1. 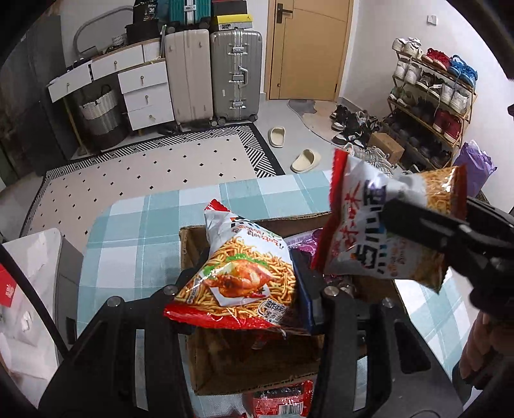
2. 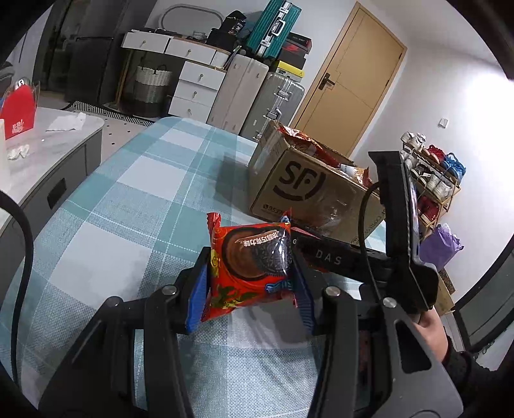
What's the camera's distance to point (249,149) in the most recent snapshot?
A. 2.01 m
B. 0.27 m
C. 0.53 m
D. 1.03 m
C. 0.53 m
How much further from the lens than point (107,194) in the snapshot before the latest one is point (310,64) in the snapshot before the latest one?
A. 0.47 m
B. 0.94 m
B. 0.94 m
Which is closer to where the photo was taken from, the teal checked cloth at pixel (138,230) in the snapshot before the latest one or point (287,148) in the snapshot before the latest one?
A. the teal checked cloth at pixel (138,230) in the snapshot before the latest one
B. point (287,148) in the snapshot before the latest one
A. the teal checked cloth at pixel (138,230) in the snapshot before the latest one
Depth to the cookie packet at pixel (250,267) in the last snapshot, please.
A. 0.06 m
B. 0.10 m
B. 0.10 m
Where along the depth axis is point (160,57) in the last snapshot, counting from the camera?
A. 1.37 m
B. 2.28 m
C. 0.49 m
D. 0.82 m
A. 1.37 m
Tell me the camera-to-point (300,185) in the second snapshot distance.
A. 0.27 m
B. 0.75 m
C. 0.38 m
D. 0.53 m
A. 0.27 m
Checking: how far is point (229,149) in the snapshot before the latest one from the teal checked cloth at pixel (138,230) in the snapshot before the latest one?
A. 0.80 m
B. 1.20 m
B. 1.20 m
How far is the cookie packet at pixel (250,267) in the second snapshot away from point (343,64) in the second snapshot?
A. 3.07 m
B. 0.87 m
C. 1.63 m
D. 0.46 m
A. 3.07 m
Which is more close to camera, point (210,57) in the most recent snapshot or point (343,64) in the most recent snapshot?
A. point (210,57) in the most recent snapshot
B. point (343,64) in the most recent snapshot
A. point (210,57) in the most recent snapshot
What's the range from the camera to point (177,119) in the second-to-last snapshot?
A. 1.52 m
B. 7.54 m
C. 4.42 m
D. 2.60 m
A. 1.52 m
